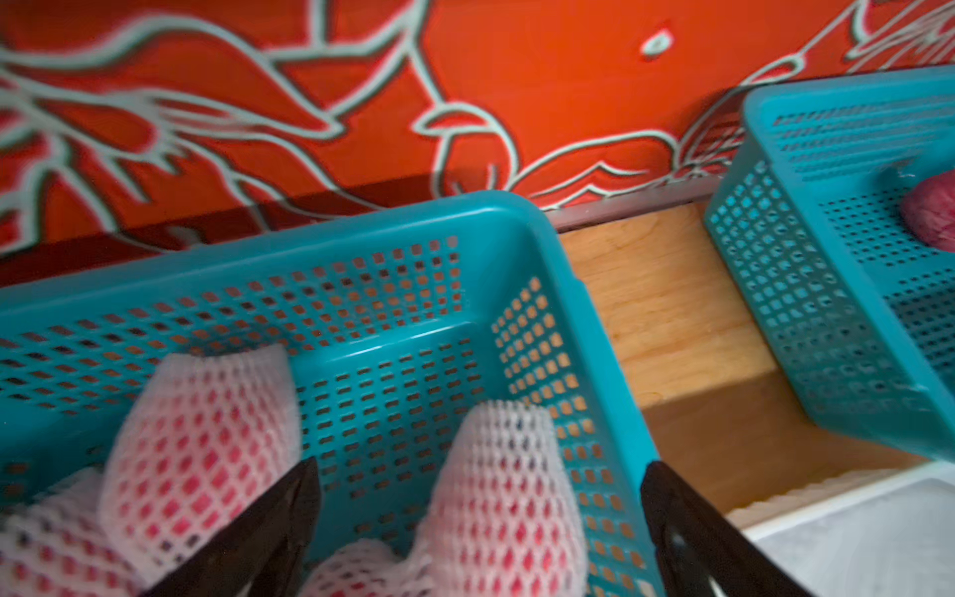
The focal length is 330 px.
whats the distance to the teal basket at x=847, y=289 from the gripper fingers
Tell me briefly.
approx 24.2 cm
